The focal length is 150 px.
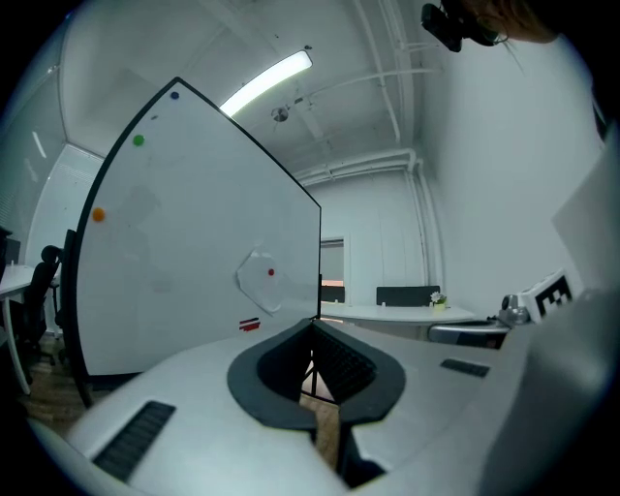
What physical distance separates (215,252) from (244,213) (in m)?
0.190

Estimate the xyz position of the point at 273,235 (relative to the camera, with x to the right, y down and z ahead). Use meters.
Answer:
(-0.169, -0.055, 0.672)

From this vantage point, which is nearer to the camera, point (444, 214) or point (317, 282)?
point (317, 282)

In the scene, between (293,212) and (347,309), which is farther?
(347,309)

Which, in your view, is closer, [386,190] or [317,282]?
[317,282]

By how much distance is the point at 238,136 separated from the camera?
48.8cm

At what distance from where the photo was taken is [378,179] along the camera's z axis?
218.4 centimetres

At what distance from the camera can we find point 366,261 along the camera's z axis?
202.3cm

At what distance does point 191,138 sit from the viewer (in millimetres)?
320

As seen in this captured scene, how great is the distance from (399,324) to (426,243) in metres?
1.220

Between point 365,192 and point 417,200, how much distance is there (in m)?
0.811

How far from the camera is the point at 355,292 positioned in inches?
78.59

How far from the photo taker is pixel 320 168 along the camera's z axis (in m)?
2.234

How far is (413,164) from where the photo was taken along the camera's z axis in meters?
1.715

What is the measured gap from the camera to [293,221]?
2.720 ft

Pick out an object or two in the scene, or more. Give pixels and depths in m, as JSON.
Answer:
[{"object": "sheet", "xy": [260, 282], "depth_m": 0.575}]

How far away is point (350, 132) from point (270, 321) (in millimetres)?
3028

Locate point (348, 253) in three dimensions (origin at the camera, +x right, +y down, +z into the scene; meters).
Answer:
(0.584, 0.086, 2.171)
